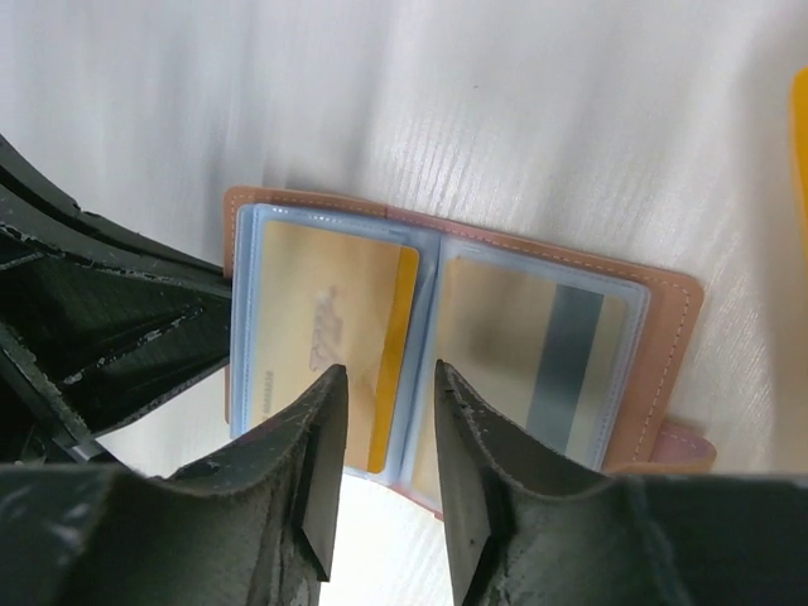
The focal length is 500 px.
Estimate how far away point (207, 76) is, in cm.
20.8
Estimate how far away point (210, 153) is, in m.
0.215
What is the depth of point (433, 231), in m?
0.160
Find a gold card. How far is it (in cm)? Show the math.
Pixel: (335, 291)
Edges: (257, 335), (401, 360)
Apparent span = √((401 − 257)² + (360 − 335)²) = 146 px
Real span ≈ 5.3 cm
Depth = focal length × real span / apparent span = 500 × 5.3 / 146 = 18.2 cm
